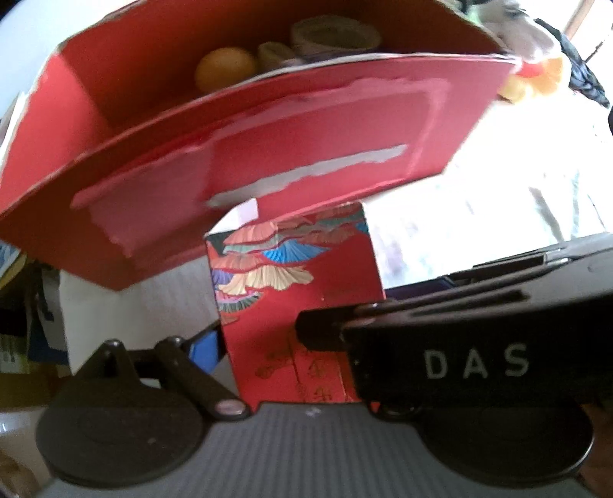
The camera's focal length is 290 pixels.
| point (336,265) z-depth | 13.0 cm |
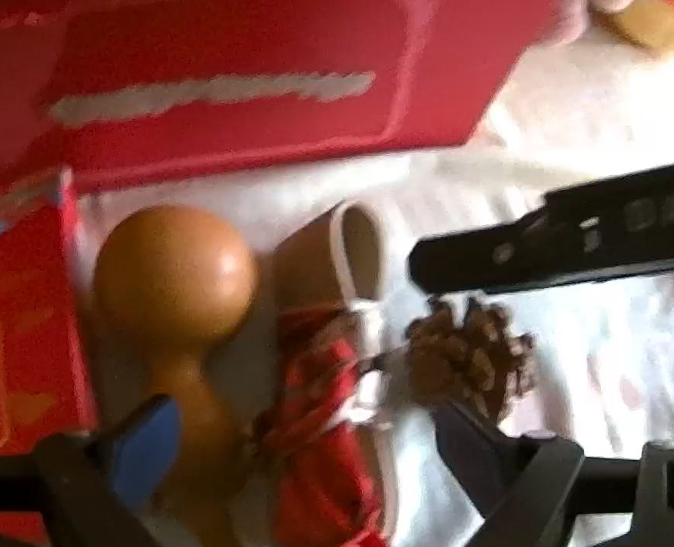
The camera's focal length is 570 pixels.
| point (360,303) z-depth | 19.0 cm |
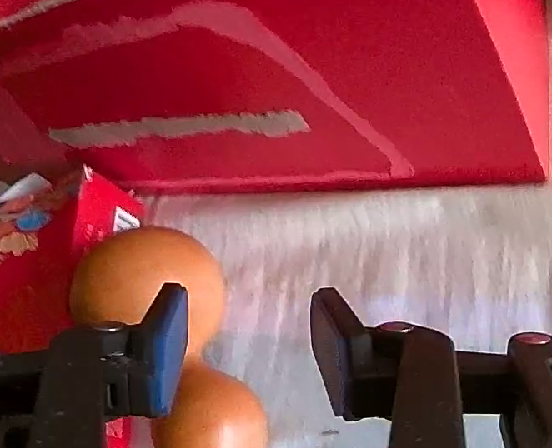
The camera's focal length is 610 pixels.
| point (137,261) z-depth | 22.3 cm |
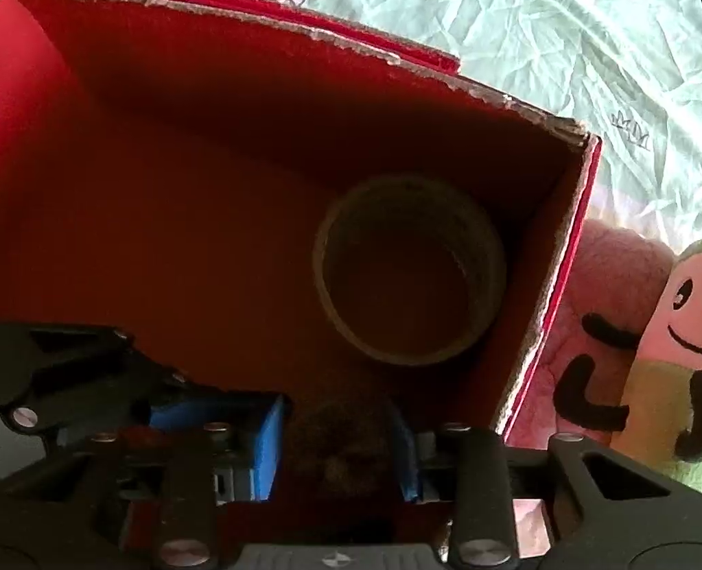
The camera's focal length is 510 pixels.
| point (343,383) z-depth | 25.4 cm |
